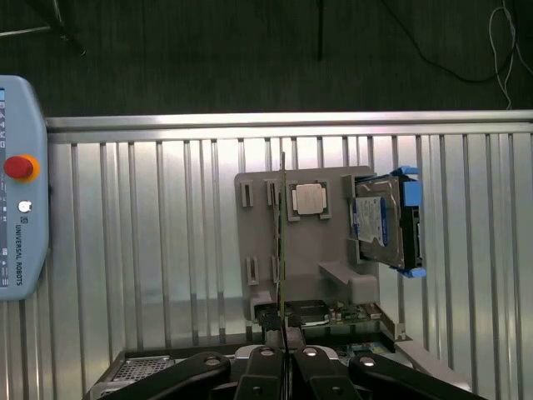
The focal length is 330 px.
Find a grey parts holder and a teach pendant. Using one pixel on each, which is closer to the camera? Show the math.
Grey parts holder: at (259, 242), depth ≈ 48.1 cm
Teach pendant: at (21, 187), depth ≈ 42.6 cm
Depths: 42.6 < 48.1
Closer to the camera: teach pendant
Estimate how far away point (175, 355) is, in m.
0.462
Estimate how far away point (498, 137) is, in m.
0.535
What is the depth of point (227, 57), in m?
1.331
